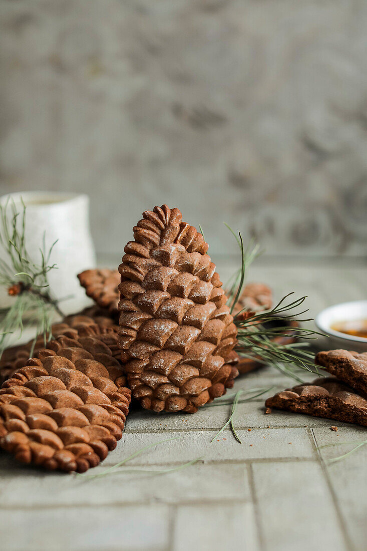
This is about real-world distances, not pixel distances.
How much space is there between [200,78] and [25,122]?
363mm

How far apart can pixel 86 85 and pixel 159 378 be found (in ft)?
2.61

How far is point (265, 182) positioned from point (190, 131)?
0.59 ft

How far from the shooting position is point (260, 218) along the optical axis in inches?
39.6

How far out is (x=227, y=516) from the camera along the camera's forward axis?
0.27 m

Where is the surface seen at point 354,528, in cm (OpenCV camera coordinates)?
(9, 13, 26)

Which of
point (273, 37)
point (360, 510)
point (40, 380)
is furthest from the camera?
point (273, 37)

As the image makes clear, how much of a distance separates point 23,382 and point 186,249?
0.15m

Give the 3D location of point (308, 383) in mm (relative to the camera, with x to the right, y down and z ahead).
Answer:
(99, 85, 391)

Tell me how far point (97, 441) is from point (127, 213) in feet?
2.50

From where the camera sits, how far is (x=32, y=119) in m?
1.00

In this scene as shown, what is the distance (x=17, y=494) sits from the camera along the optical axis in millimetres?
287

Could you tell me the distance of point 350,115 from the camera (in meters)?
0.95

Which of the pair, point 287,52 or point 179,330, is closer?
point 179,330

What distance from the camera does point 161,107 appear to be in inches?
38.3

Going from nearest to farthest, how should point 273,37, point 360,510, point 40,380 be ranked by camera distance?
point 360,510 < point 40,380 < point 273,37

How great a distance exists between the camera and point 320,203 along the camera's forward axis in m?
0.99

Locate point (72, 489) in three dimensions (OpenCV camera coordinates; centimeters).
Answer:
(-6, 13, 29)

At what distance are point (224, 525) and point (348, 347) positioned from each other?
0.71 ft

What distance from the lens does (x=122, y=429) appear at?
0.34 meters

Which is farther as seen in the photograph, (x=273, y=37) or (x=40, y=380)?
(x=273, y=37)

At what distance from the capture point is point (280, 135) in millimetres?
972

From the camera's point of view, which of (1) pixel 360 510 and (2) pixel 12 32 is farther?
(2) pixel 12 32
